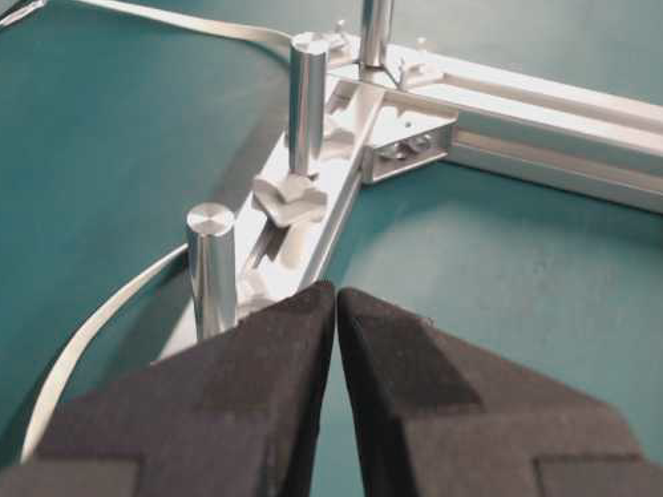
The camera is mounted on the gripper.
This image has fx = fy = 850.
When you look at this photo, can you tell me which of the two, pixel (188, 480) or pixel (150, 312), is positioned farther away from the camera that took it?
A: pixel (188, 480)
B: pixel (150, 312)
B
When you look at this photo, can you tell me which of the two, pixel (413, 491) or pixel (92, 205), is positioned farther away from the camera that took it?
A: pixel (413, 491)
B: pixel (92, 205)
B
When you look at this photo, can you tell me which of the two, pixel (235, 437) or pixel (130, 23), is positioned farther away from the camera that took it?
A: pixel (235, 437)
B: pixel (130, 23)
B
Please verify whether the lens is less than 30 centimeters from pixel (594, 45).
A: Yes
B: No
B
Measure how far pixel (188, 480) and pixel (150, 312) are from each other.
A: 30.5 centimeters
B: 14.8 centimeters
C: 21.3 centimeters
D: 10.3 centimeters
C
